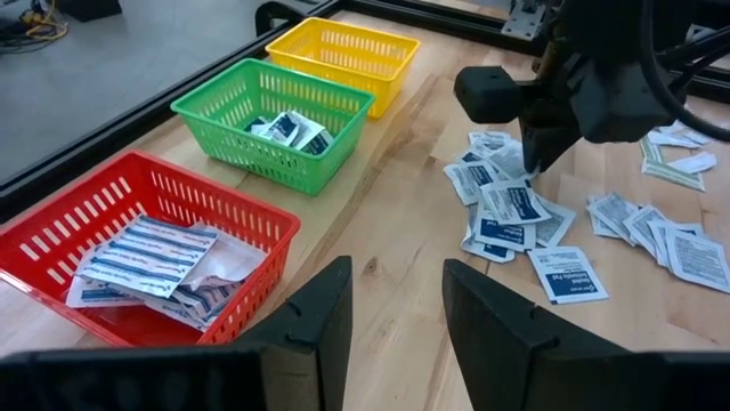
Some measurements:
Measured at the fingertips, my distance to the green basket located at [257, 89] is 0.350 meters.
In the gripper's forward direction, the gap from the tips to the red basket located at [138, 184] measures 0.173 meters.
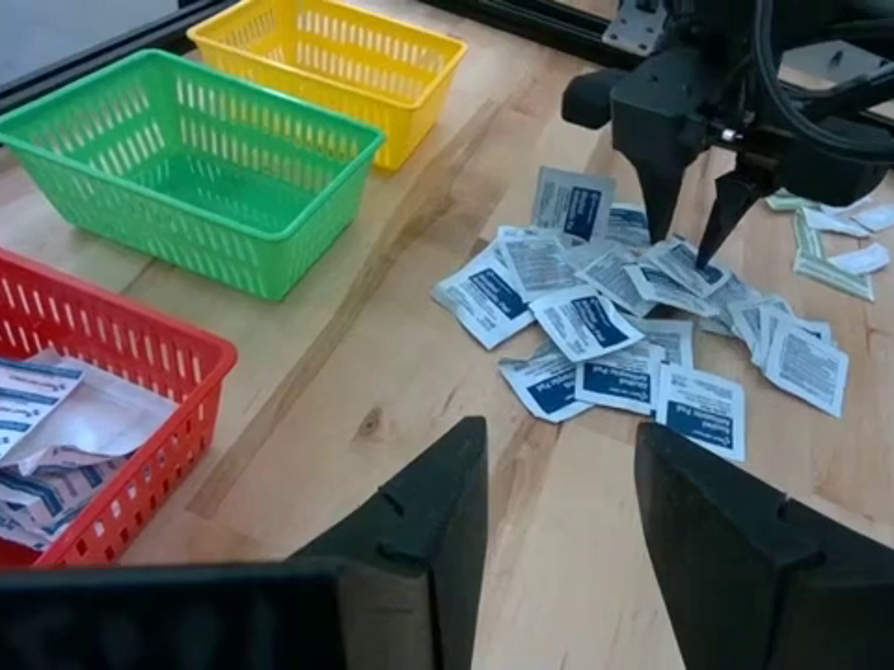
Measured at the fingertips, my distance to the red basket located at [6, 308] is 0.256 meters.
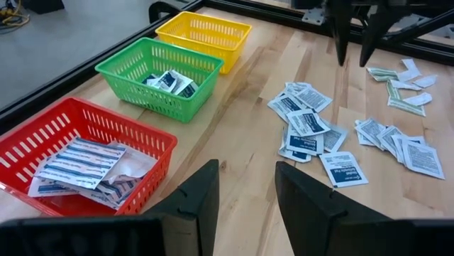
Measured at the fingertips, my distance to the green basket located at [150, 57] is 0.351 meters.
